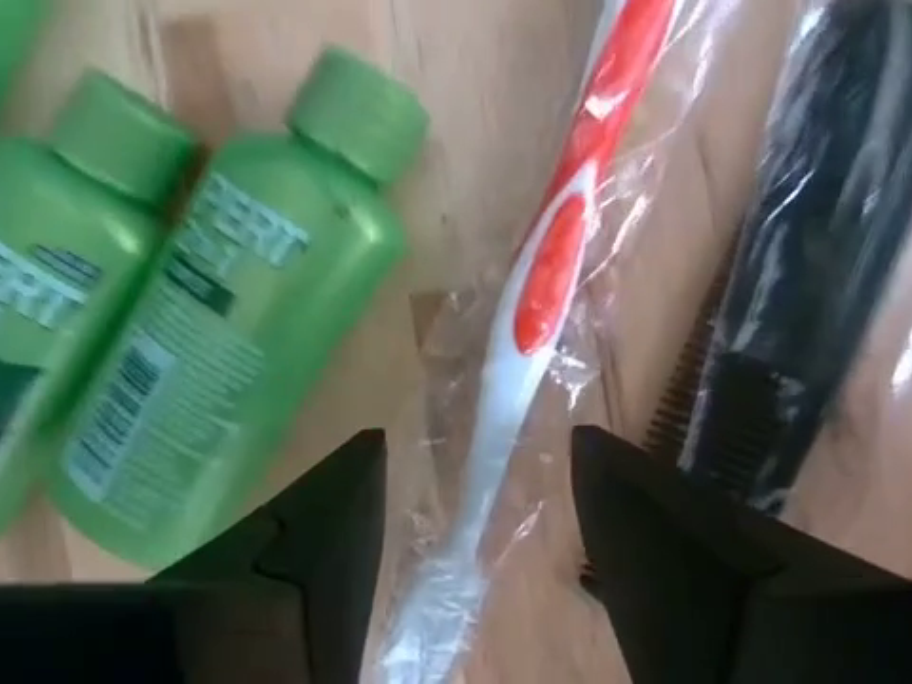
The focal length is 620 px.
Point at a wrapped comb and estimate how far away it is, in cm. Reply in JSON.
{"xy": [817, 249], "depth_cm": 11.4}
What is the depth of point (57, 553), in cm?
14.1
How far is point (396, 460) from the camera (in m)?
0.13
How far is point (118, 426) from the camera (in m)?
0.10
